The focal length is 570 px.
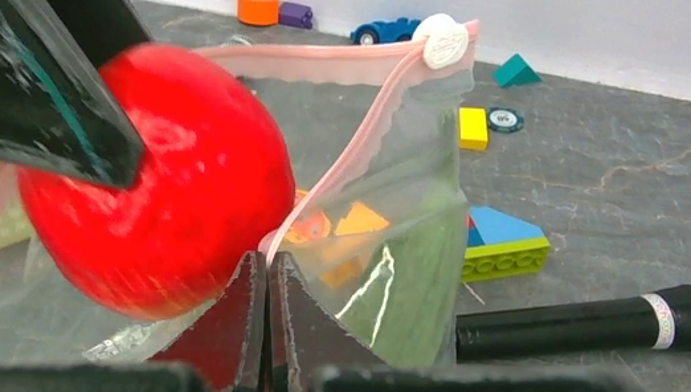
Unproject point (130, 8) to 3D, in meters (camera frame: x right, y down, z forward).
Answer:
(-0.071, -0.062, 0.181)

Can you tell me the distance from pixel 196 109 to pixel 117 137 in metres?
0.023

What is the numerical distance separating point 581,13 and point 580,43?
0.034 m

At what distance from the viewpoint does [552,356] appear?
0.414 meters

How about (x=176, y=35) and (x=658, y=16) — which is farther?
(x=176, y=35)

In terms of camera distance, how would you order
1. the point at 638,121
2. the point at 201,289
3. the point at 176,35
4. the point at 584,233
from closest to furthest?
the point at 201,289 → the point at 584,233 → the point at 638,121 → the point at 176,35

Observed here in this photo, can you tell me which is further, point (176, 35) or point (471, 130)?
point (176, 35)

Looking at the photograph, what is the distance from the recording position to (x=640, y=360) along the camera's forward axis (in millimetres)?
420

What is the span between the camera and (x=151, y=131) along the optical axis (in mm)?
136

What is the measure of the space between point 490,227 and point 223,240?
35.0cm

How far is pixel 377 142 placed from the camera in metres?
0.170

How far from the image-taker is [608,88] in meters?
0.653

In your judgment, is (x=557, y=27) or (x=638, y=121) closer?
(x=638, y=121)

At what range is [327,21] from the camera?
75.8 cm

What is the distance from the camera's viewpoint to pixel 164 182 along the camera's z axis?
5.31 inches

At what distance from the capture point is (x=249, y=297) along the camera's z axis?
10.7 cm

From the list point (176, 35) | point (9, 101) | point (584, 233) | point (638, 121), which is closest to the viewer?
point (9, 101)

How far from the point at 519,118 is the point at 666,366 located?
0.275 m

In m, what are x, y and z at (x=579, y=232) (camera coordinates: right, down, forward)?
(0.192, 0.030, 0.503)

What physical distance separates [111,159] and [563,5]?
622mm

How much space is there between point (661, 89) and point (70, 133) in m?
0.676

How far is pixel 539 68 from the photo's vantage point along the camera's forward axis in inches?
26.89

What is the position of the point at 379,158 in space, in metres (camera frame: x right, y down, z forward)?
(0.009, -0.011, 0.174)
